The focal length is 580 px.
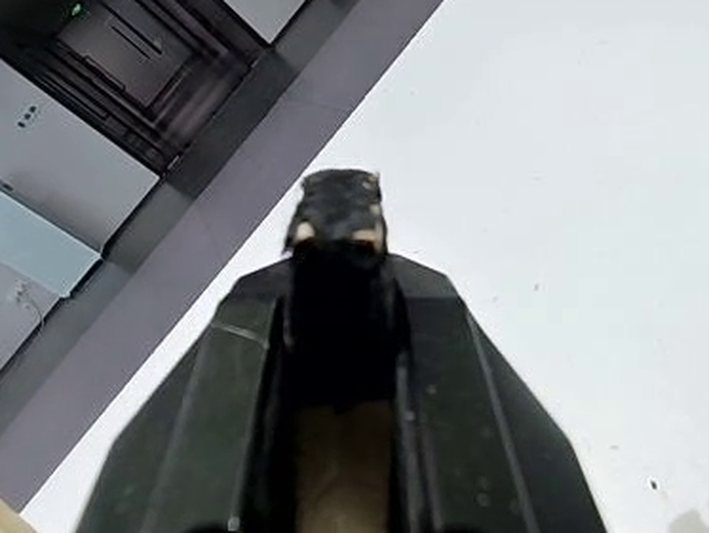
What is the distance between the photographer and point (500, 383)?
0.07 meters

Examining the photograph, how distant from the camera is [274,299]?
0.08m

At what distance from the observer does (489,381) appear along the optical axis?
0.07 metres

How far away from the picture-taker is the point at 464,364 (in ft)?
0.24

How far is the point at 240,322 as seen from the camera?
0.08 meters

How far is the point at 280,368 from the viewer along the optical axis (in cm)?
7.5
